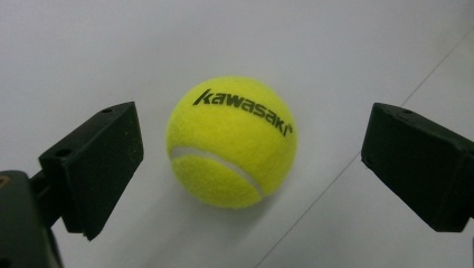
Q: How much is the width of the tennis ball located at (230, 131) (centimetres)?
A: 6.1 centimetres
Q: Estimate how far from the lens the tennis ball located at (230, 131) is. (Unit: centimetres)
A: 9.5 centimetres
